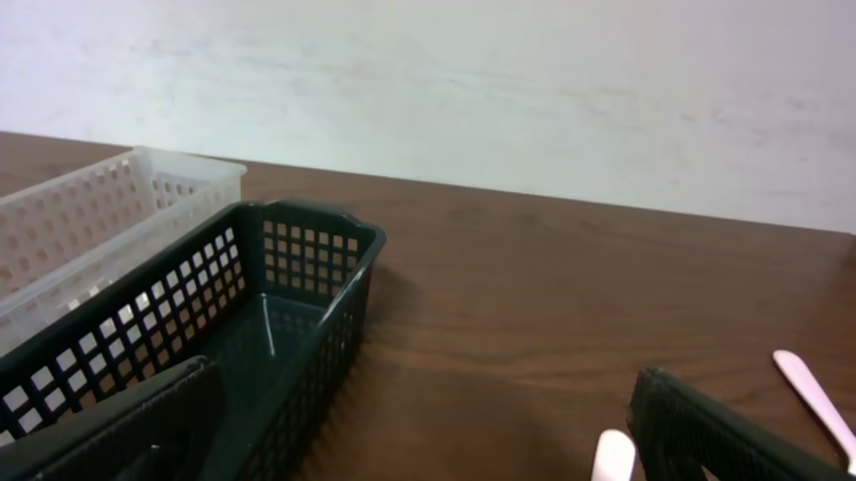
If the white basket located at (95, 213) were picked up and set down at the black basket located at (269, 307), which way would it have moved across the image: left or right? right
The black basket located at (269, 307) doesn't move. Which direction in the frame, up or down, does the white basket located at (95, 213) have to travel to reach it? down
